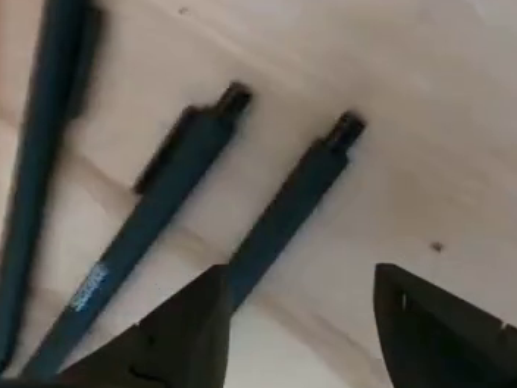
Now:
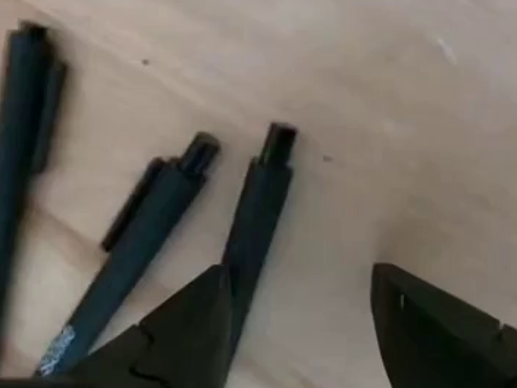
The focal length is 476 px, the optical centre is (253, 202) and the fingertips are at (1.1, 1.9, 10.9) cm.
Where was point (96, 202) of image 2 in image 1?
[129, 146]
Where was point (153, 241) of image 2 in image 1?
[182, 189]
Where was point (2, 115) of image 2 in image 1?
[40, 60]
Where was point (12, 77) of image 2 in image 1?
[51, 21]
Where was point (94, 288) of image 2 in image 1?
[126, 230]
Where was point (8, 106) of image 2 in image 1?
[46, 50]
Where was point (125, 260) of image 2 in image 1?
[155, 206]
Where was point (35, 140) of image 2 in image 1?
[72, 85]
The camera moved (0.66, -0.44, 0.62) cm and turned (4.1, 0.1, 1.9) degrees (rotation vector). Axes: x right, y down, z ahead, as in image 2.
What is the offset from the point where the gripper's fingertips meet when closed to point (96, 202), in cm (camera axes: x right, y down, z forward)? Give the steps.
In image 1: (129, 146)
Lens distortion: small
Without the rotation = (129, 146) rotated by (-4.1, -0.1, -1.9) degrees = (128, 184)
Shift in x = 128 - 96 = 32 px
Pixels from centre = 128 - 253 = -125 px
Depth = (focal length * move right - pixels from centre * move ahead) / shift = (476 * 0.66 - (-125) * 0.62) / 32 = (314.16 - (-77.5)) / 32 = 391.66 / 32 = 12.2 cm
Right of the camera = (x - centre x) * depth / focal length = (96 - 253) * 12.2 / 476 = -4.0 cm
Down from the camera = (y - centre y) * depth / focal length = (202 - 202) * 12.2 / 476 = 0.0 cm
From the fingertips = (right, down, depth) - fingertips = (-4.0, 0.0, 12.2) - (1.1, 1.9, 10.9) = (-5.1, -1.9, 1.3) cm
Between the fingers? no
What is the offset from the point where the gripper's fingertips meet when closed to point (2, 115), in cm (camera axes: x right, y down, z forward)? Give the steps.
In image 1: (40, 60)
Lens distortion: small
Without the rotation = (40, 60) rotated by (-4.1, -0.1, -1.9) degrees = (39, 103)
Shift in x = 39 - 2 = 37 px
Pixels from centre = 39 - 253 = -214 px
Depth = (focal length * move right - pixels from centre * move ahead) / shift = (476 * 0.66 - (-214) * 0.62) / 37 = (314.16 - (-132.68)) / 37 = 446.84 / 37 = 12.1 cm
Right of the camera = (x - centre x) * depth / focal length = (2 - 253) * 12.1 / 476 = -6.4 cm
Down from the camera = (y - centre y) * depth / focal length = (115 - 202) * 12.1 / 476 = -2.2 cm
From the fingertips = (right, down, depth) - fingertips = (-6.4, -2.2, 12.1) - (1.1, 1.9, 10.9) = (-7.5, -4.1, 1.2) cm
Between the fingers? no
